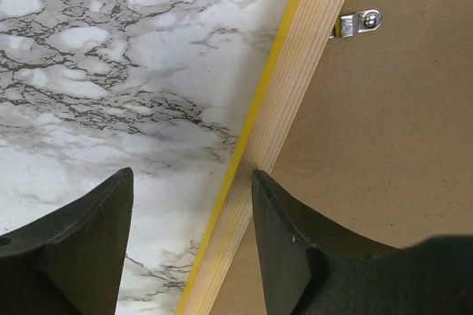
Robot, is the small metal clip under 4 centimeters from your finger tips? Write 1 for yes and 0 for no.
0
